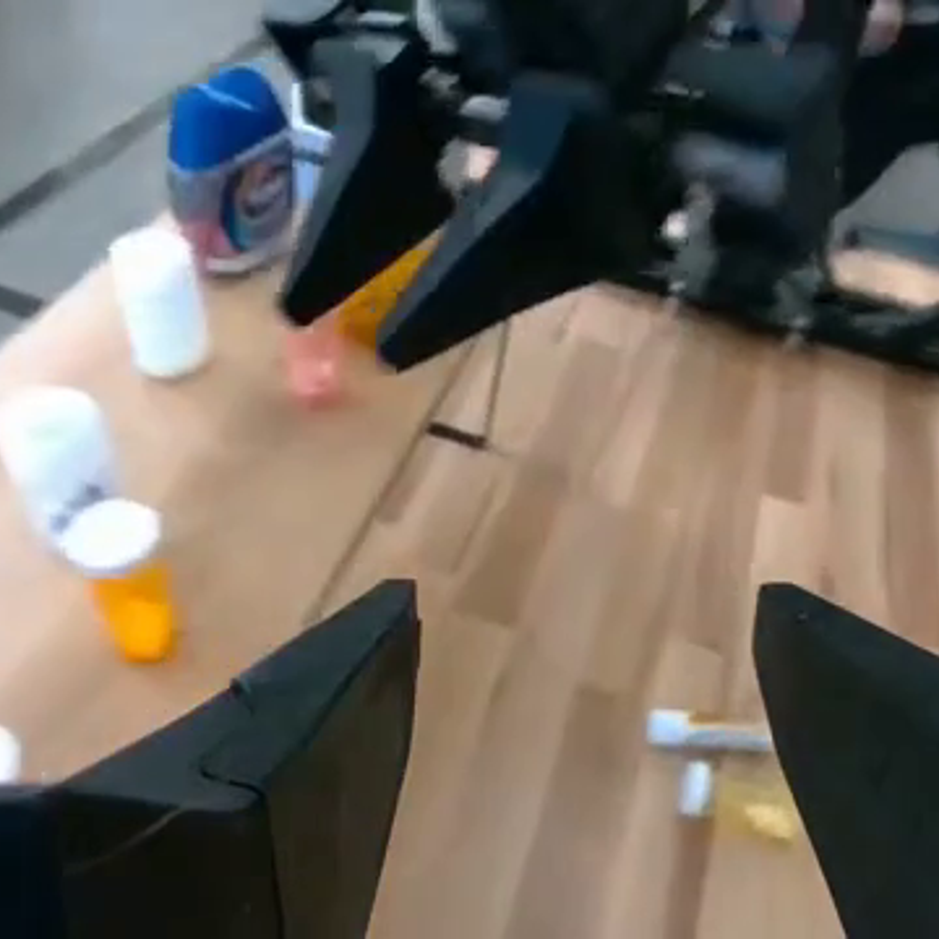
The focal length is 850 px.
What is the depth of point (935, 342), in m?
0.72
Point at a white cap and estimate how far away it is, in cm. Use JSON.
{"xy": [113, 536], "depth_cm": 25.9}
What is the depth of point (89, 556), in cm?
25.3
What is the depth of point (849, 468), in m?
0.64
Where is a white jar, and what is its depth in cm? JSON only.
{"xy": [152, 264], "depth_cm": 35.6}
